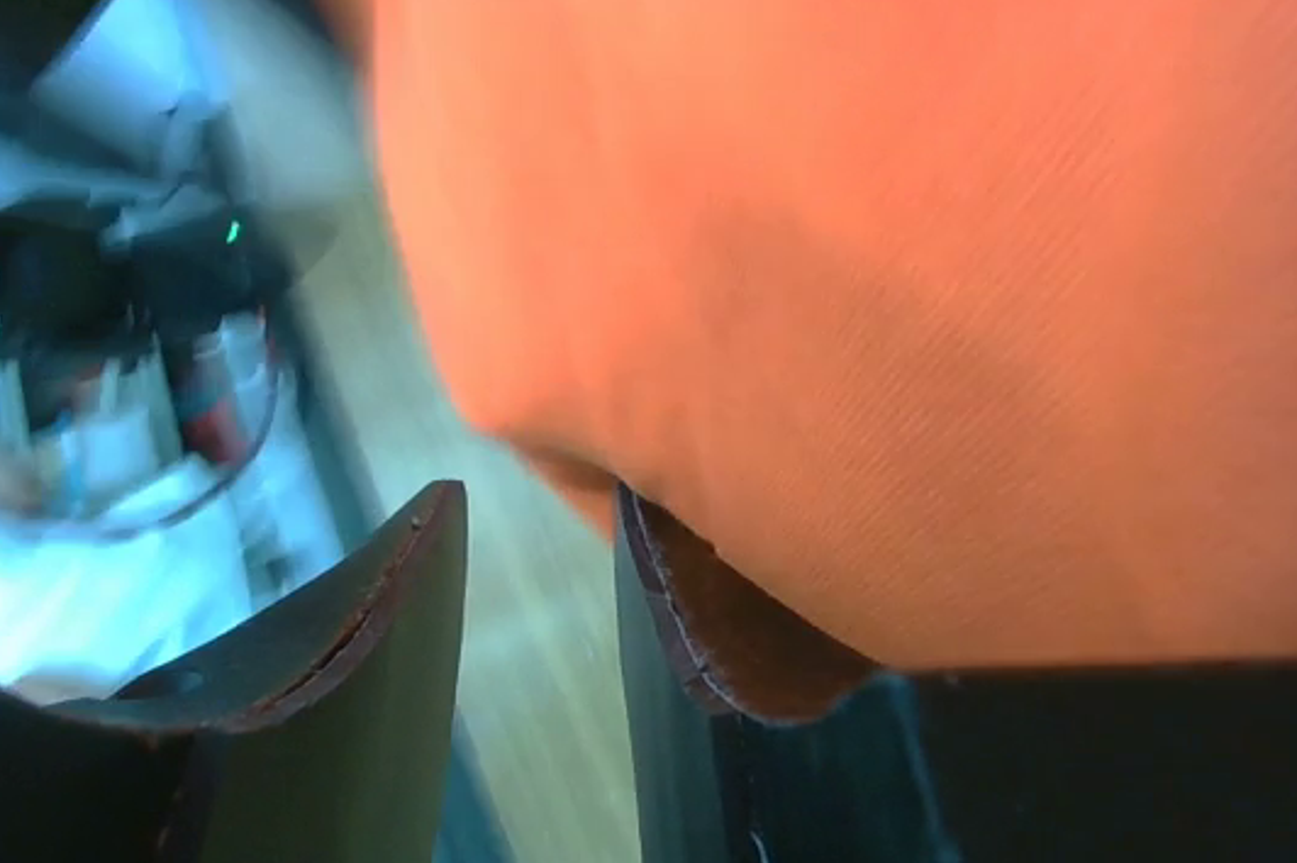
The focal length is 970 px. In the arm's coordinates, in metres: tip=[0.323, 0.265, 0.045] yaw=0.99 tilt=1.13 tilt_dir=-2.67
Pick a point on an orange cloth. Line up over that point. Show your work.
Orange cloth: pixel (1051, 362)
Spot straight below the gripper: (593, 479)
Gap right in the picture ≈ 0.073 m
Gap up in the picture ≈ 0.047 m
Picture right, in the arm's axes = (cos(yaw), sin(yaw)) = (cos(0.99), sin(0.99)) = (0.549, 0.836)
Picture up, in the arm's axes = (-sin(yaw), cos(yaw)) = (-0.836, 0.549)
Move = gap right · picture right + gap up · picture up = 0.073 · (0.549, 0.836) + 0.047 · (-0.836, 0.549) = (0.001, 0.087) m
Goal = tip + move = (0.323, 0.265) + (0.001, 0.087) = (0.324, 0.352) m
Distance to move = √(0.001² + 0.087²) = 0.087 m
Lined up already (within 0.02 m)? 0.087 ≥ 0.02, so no
